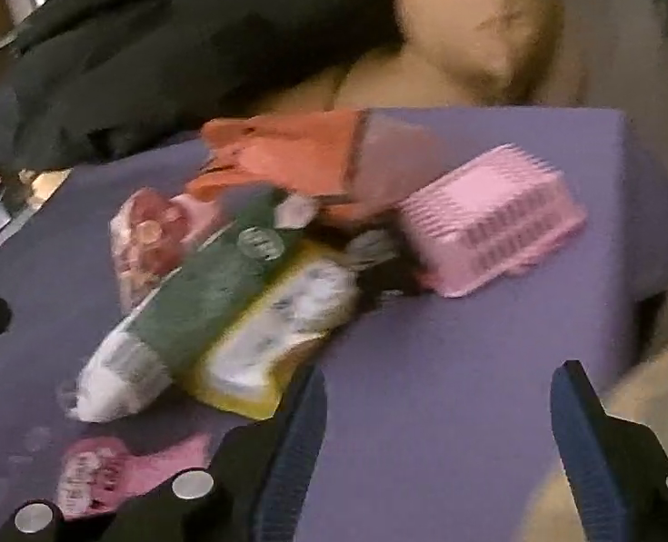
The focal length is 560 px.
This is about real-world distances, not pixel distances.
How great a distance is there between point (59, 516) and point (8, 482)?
245mm

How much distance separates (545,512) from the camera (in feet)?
0.419

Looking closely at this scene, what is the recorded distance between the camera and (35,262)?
44.6cm

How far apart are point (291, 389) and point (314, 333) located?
0.150 meters

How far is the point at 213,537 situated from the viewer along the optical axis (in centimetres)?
7.4

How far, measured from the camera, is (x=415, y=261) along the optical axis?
0.270 meters

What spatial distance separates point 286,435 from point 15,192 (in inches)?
81.09

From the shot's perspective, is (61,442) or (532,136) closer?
(61,442)

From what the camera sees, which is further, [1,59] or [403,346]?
[1,59]

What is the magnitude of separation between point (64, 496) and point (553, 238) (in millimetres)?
263

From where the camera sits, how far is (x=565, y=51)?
0.486 metres

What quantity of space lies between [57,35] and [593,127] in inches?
25.81

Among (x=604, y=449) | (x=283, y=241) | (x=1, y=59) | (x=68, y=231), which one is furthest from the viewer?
(x=1, y=59)

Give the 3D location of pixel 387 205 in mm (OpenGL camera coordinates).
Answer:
(26, 32, -272)

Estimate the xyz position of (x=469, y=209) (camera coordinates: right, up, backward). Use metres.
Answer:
(0.064, 0.029, -0.260)

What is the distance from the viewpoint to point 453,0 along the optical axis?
0.474 metres

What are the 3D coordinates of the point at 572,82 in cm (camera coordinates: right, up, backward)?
(22.7, 18.4, -48.8)

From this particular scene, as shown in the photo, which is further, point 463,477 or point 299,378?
point 463,477

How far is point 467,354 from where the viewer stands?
239 millimetres

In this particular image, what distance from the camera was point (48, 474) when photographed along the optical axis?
25.6cm

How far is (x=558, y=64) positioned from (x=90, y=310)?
45.9 centimetres

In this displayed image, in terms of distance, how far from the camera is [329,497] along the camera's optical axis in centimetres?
20.6

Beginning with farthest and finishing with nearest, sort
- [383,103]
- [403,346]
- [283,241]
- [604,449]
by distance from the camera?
1. [383,103]
2. [283,241]
3. [403,346]
4. [604,449]
